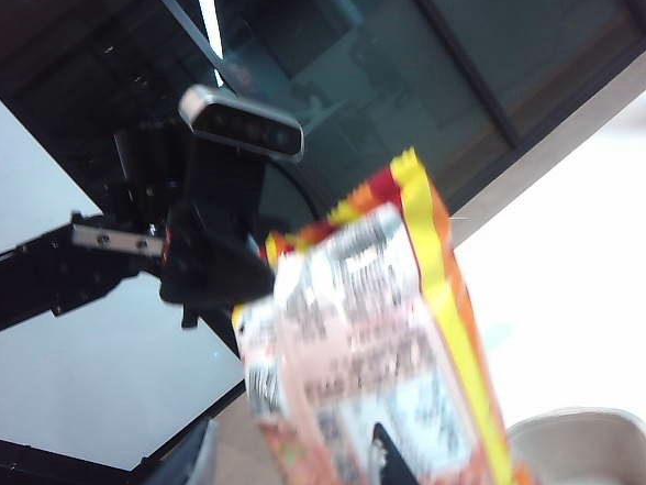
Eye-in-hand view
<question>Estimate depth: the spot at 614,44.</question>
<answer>About 294 cm from the camera.</answer>
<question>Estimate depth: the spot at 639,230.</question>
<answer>About 50 cm from the camera.</answer>
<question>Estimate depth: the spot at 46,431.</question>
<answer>About 105 cm from the camera.</answer>
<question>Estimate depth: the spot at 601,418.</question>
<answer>About 31 cm from the camera.</answer>
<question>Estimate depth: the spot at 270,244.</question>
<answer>About 25 cm from the camera.</answer>
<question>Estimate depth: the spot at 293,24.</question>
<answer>About 271 cm from the camera.</answer>
